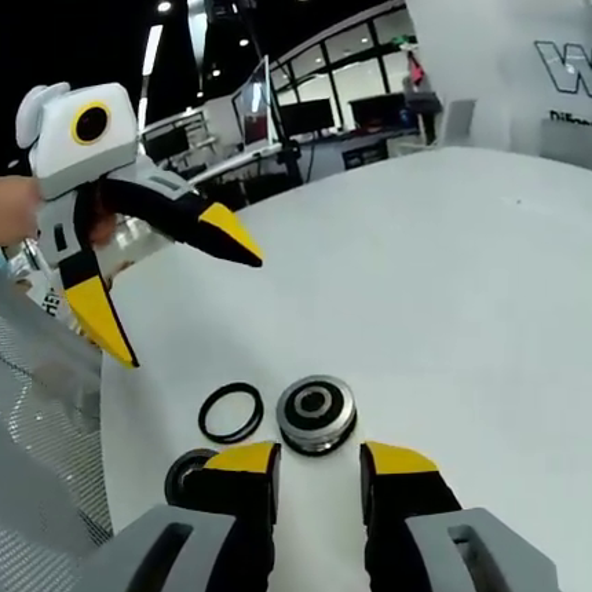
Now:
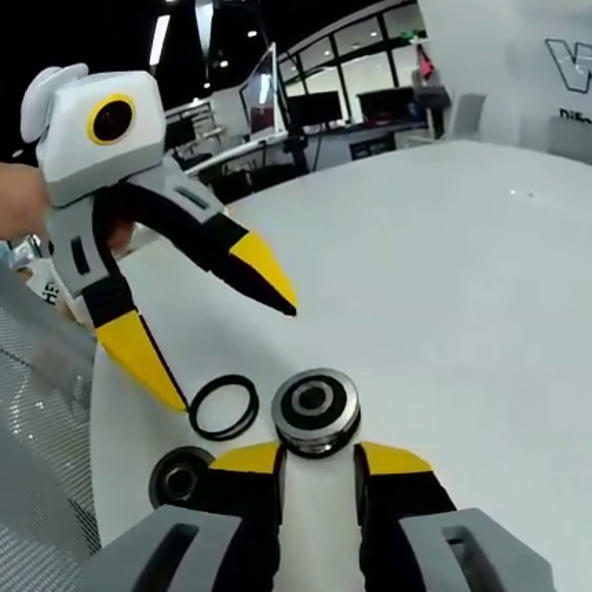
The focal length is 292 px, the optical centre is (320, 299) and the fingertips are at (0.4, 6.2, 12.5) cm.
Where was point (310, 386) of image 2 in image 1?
[311, 391]
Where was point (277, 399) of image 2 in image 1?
[281, 404]
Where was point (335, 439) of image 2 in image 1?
[334, 438]
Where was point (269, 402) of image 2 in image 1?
[273, 407]
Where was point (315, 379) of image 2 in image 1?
[316, 384]
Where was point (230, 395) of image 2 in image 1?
[237, 402]
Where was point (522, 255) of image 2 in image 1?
[511, 262]
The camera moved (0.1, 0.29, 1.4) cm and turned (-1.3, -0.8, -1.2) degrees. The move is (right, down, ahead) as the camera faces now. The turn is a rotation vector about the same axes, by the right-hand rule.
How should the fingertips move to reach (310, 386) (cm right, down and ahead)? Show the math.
In image 1: (311, 391)
Lens distortion: small
With the camera's turn undone = (311, 391) rotated by (1.3, 0.8, 1.2) degrees = (313, 384)
Parallax in x = 313 - 310 = 3 px, too small to triangulate
Depth by eye ~ 13.4 cm
Right of the camera = (x - centre x) * depth / focal length = (310 - 320) * 13.4 / 292 = -0.5 cm
Down from the camera = (y - centre y) * depth / focal length = (386 - 299) * 13.4 / 292 = 4.0 cm
From the fingertips = (right, down, depth) - fingertips = (-0.5, 4.0, 13.4) - (0.4, 6.2, 12.5) = (-0.9, -2.2, 0.9) cm
Would closing now pinch that exact spot? no
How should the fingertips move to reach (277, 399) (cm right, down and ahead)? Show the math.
In image 1: (281, 404)
Lens distortion: small
With the camera's turn undone = (281, 404) rotated by (1.3, 0.8, 1.2) degrees = (283, 396)
Parallax in x = 283 - 277 = 6 px, too small to triangulate
Depth by eye ~ 13.4 cm
Right of the camera ~ -2.1 cm
Down from the camera ~ 4.9 cm
From the fingertips = (right, down, depth) - fingertips = (-2.1, 4.9, 13.4) - (0.4, 6.2, 12.5) = (-2.5, -1.3, 0.9) cm
Would closing now pinch that exact spot? maybe
